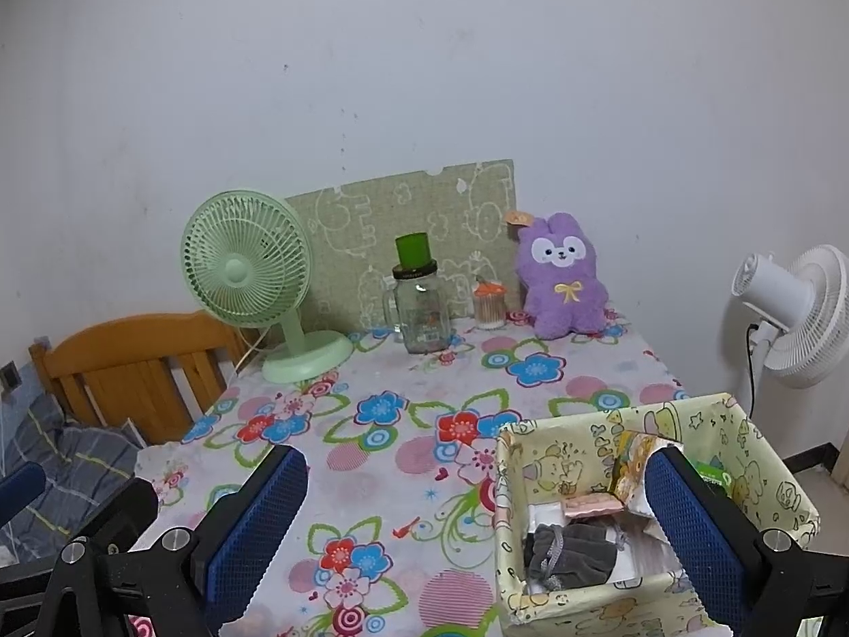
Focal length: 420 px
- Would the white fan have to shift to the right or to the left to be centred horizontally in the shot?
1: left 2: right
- 1
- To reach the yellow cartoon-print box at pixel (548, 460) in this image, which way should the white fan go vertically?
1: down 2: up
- 1
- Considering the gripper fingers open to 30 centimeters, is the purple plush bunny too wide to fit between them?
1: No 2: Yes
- 1
